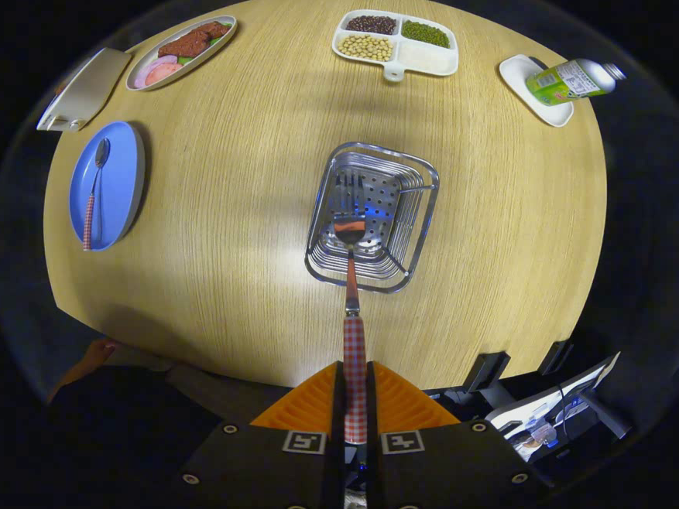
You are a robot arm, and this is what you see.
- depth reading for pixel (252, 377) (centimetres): 31.7
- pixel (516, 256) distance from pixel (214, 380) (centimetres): 46.4
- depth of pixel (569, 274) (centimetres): 26.7
